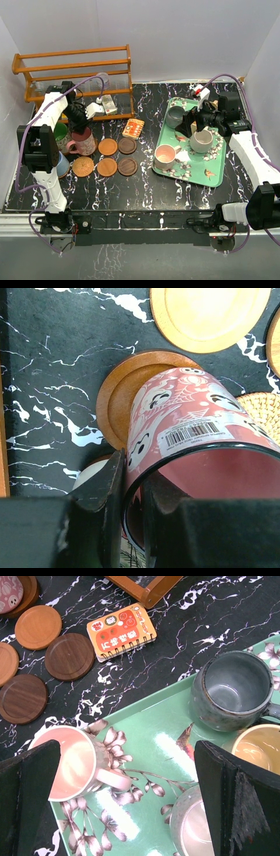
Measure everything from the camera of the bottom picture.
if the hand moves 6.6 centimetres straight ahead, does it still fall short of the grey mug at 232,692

Yes.

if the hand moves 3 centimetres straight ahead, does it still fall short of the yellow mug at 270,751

Yes.

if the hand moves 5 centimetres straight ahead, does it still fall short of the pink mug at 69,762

Yes.

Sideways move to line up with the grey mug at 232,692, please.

Right by 15.0 centimetres.

